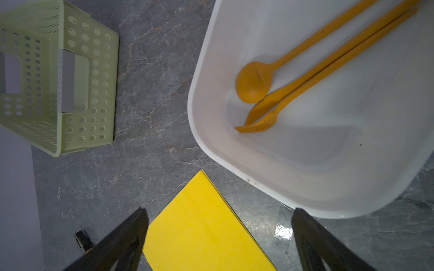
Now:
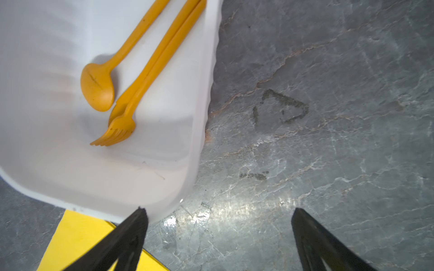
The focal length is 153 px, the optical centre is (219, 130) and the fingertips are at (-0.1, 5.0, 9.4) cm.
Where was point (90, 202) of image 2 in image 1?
[258, 177]
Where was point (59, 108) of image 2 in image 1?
[219, 94]
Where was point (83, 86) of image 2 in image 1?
[240, 79]
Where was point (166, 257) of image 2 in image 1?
[274, 253]
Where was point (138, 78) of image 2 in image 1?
[293, 82]
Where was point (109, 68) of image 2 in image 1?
[274, 68]
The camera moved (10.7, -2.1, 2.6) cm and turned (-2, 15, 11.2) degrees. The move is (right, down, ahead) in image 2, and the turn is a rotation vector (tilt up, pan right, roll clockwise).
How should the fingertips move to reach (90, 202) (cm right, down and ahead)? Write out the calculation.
In image 1: (258, 177)
Lens distortion: small
With the camera's turn undone = (258, 177) rotated by (2, -15, -11.2) degrees = (225, 165)
Shift in x = 225 - 90 = 135 px
Pixels from centre = 225 - 219 = 6 px
Depth = (focal length * move right - pixels from centre * move ahead) / shift = (153 * 10.7 - 6 * 2.6) / 135 = (1637.1 - 15.6) / 135 = 1621.5 / 135 = 12.0 cm
Right of the camera ~ -10.2 cm
Down from the camera ~ 5.3 cm
Offset = (right, down, depth) - fingertips = (-10.2, 5.3, 12.0) - (-0.1, 5.0, 9.4) = (-10.1, 0.3, 2.6) cm
Would closing now pinch that exact spot? no
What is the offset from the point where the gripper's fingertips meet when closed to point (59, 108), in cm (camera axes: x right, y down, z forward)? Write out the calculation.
In image 1: (219, 94)
Lens distortion: small
With the camera's turn undone = (219, 94) rotated by (2, -15, -11.2) degrees = (170, 91)
Shift in x = 170 - 59 = 111 px
Pixels from centre = 170 - 219 = -49 px
Depth = (focal length * move right - pixels from centre * move ahead) / shift = (153 * 10.7 - (-49) * 2.6) / 111 = (1637.1 - (-127.4)) / 111 = 1764.5 / 111 = 15.9 cm
Right of the camera ~ -16.7 cm
Down from the camera ~ -2.1 cm
Offset = (right, down, depth) - fingertips = (-16.7, -2.1, 15.9) - (-0.1, 5.0, 9.4) = (-16.6, -7.1, 6.5) cm
Would closing now pinch that exact spot? no
